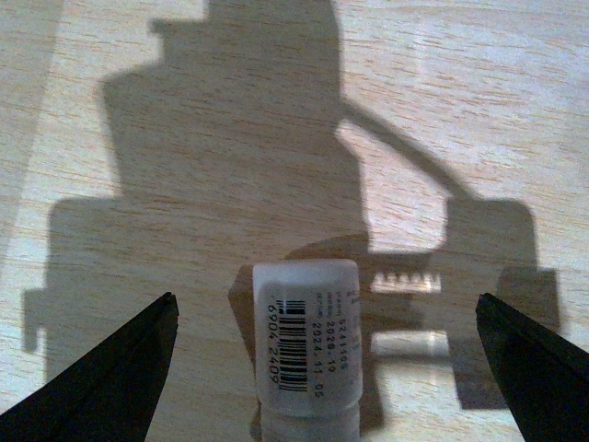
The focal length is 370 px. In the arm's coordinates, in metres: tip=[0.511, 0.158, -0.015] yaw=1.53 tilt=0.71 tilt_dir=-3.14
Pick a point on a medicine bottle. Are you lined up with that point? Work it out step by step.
Medicine bottle: pixel (306, 345)
Going straight down, the gripper lands at: (323, 307)
Error right in the image ≈ -0.005 m
Error up in the image ≈ -0.009 m
Image right, in the arm's axes = (cos(yaw), sin(yaw)) = (cos(1.53), sin(1.53)) = (0.041, 0.999)
Image up, in the arm's axes = (-sin(yaw), cos(yaw)) = (-0.999, 0.041)
Move = error right · image right + error up · image up = -0.005 · (0.041, 0.999) + (-0.009) · (-0.999, 0.041) = (0.009, -0.005) m
Target = tip + move = (0.511, 0.158) + (0.009, -0.005) = (0.520, 0.153) m
Distance to move = √(0.009² + (-0.005)²) = 0.010 m
Lined up (within 0.02 m)? 0.010 < 0.02, so yes
